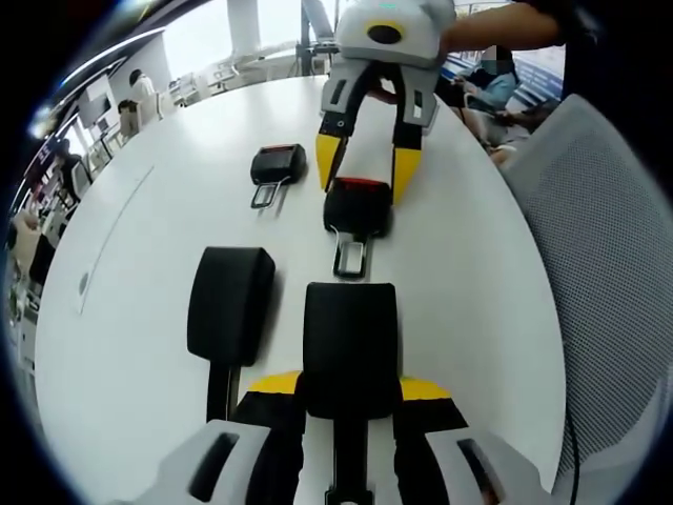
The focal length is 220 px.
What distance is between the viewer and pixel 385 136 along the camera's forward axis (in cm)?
24.4

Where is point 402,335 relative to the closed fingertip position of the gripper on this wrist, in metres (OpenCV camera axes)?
(0.035, -0.015, 0.019)

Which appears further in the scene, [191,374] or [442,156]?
[442,156]

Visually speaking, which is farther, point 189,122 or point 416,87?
point 189,122

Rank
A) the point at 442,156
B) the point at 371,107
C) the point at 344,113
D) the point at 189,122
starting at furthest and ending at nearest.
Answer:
1. the point at 189,122
2. the point at 371,107
3. the point at 442,156
4. the point at 344,113

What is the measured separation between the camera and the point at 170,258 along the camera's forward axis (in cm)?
16.3

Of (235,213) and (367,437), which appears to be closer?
(367,437)

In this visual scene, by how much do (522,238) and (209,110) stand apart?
25.19 inches

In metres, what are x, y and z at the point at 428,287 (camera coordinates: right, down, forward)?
(0.061, 0.014, 0.149)

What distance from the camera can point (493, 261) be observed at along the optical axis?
159mm

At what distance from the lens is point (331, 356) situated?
98mm

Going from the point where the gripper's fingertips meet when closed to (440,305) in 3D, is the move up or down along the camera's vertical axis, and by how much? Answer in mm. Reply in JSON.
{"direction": "up", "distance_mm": 32}

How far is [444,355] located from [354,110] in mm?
204

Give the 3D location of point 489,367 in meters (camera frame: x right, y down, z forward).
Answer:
(0.103, 0.070, 0.119)

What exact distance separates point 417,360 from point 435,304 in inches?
1.61

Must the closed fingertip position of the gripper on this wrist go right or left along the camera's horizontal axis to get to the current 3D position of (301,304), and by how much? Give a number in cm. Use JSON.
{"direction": "left", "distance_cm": 3.1}

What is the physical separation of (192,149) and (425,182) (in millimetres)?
347

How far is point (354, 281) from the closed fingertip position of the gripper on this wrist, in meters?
0.061

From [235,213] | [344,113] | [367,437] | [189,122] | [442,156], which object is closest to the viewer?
[367,437]

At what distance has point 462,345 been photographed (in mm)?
129

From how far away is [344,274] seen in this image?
5.95 inches

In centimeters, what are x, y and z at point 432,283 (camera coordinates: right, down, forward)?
(6.5, 1.2, 15.1)

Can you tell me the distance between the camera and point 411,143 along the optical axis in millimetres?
153

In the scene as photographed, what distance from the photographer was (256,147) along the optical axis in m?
0.240

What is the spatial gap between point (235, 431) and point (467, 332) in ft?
0.481

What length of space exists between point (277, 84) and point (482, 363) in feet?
2.185

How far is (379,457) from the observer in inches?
3.79
